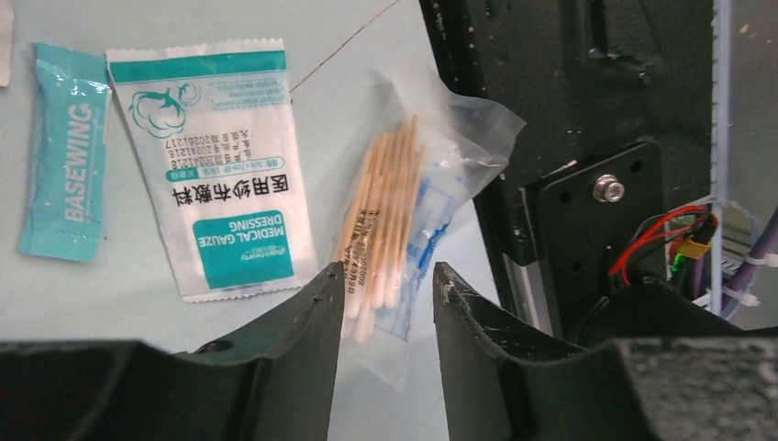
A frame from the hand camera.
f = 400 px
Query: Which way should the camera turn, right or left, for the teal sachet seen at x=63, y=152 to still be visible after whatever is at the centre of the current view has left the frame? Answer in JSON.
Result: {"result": "left"}
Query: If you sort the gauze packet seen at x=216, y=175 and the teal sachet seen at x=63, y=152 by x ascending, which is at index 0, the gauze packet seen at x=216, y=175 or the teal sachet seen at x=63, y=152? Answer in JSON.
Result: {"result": "the teal sachet"}
